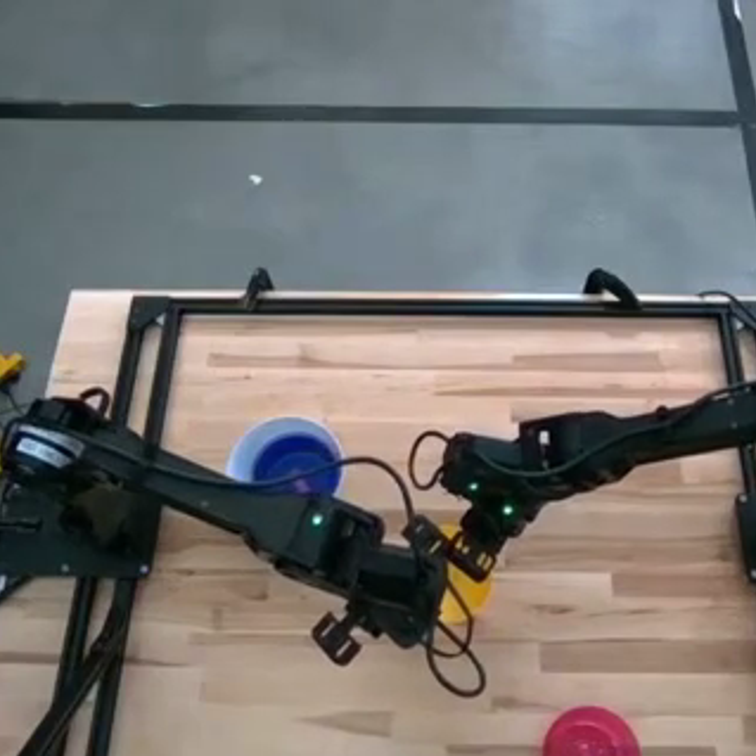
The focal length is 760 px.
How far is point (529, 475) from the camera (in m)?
0.77
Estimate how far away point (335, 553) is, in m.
0.73
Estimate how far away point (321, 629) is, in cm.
81.6
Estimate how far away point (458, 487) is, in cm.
84.3
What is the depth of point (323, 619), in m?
0.82
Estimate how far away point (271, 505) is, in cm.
66.8
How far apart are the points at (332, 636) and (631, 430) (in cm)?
37.9
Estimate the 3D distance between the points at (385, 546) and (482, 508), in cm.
18.4
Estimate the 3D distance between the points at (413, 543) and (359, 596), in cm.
9.5
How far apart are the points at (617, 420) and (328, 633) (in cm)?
37.8
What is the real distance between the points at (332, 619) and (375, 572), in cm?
15.5
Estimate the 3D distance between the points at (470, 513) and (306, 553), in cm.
28.7
